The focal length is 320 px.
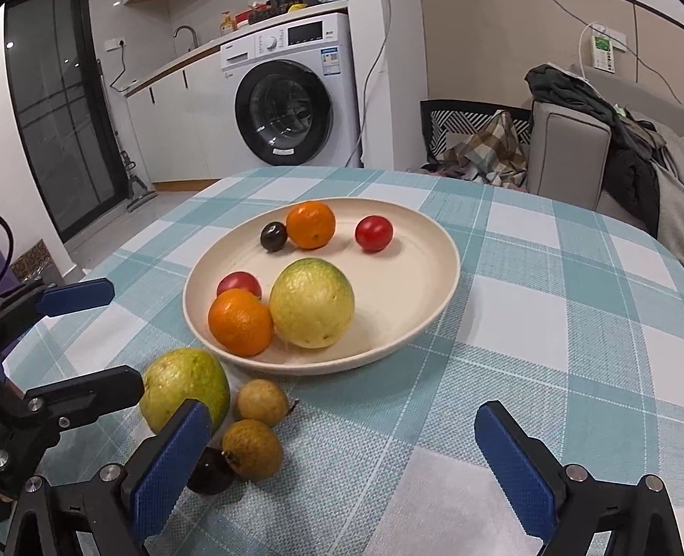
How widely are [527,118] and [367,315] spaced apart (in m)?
1.512

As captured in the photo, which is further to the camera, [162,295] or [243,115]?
[243,115]

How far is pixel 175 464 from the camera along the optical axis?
73 millimetres

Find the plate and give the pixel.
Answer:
(433, 289)

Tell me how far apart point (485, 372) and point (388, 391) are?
0.058 metres

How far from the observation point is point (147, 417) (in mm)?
121

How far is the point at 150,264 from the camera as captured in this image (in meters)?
0.313

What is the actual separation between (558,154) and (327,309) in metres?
0.828

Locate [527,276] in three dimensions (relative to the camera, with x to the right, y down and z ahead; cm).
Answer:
(14.8, -0.4, 22.6)

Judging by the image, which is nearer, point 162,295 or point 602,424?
point 602,424

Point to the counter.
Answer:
(202, 50)

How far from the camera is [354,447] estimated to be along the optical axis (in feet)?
0.457

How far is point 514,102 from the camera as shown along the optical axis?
1.191 metres

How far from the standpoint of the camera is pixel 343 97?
1055 millimetres

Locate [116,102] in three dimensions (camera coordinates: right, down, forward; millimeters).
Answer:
(-1600, -1330, 1633)

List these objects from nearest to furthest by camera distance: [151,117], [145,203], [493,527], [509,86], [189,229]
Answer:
[493,527]
[189,229]
[509,86]
[151,117]
[145,203]

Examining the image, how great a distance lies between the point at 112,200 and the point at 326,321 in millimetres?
2501

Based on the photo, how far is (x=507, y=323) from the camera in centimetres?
19.1

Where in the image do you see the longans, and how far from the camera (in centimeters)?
(252, 449), 11.8 centimeters

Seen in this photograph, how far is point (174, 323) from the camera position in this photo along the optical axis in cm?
22.9
